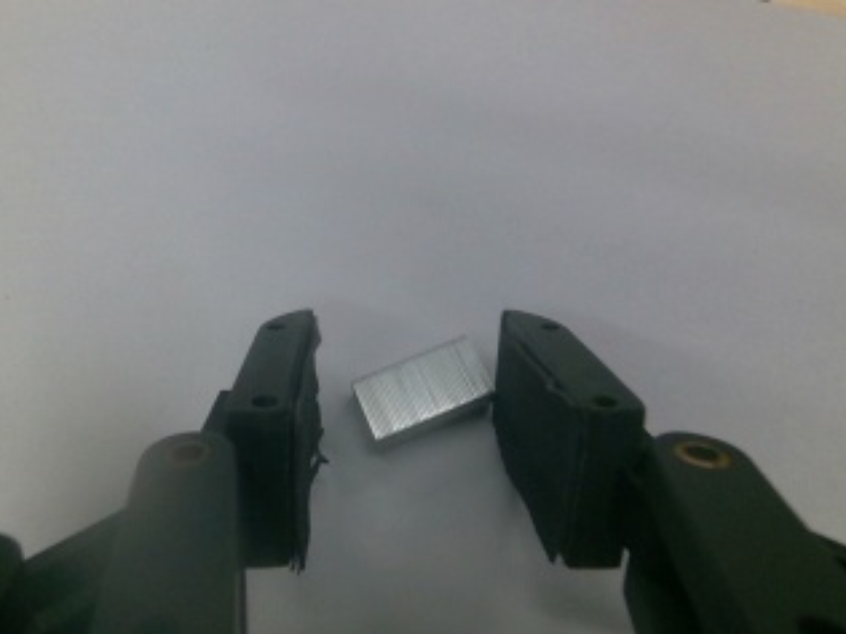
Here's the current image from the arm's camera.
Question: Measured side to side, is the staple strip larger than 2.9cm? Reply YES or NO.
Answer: NO.

